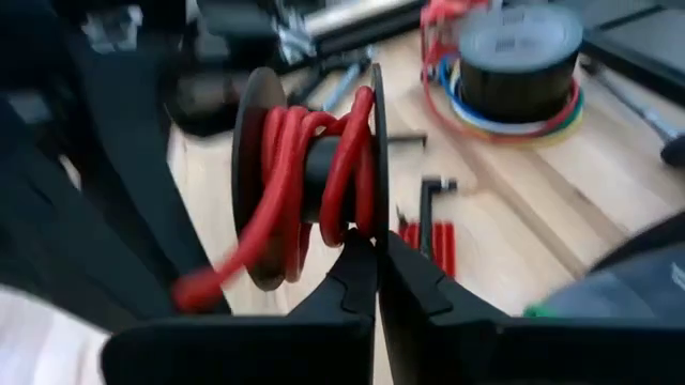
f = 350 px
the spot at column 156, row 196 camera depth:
3 inches
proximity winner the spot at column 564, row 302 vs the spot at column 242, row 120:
the spot at column 242, row 120
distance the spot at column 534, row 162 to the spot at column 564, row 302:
6 inches
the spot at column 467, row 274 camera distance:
11 inches
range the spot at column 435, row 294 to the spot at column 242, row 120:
3 inches
